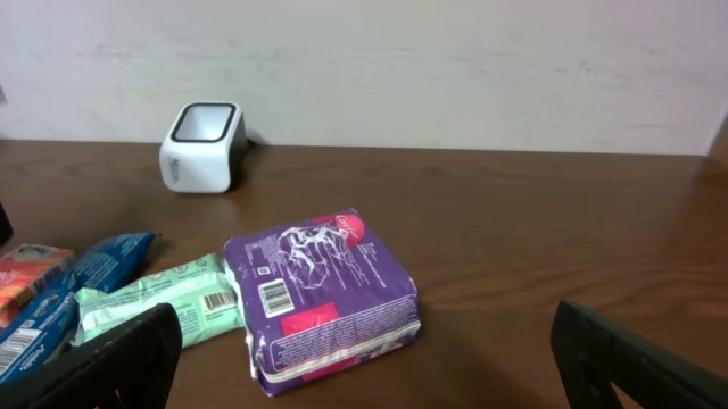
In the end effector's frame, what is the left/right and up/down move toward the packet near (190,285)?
13.6 cm to the left, 10.9 cm down
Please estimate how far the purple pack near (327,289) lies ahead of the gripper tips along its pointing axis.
13.7 cm
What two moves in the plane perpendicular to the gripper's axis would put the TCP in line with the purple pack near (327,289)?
2.4 cm to the left, 9.0 cm down
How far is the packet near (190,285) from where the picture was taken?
29.1 cm
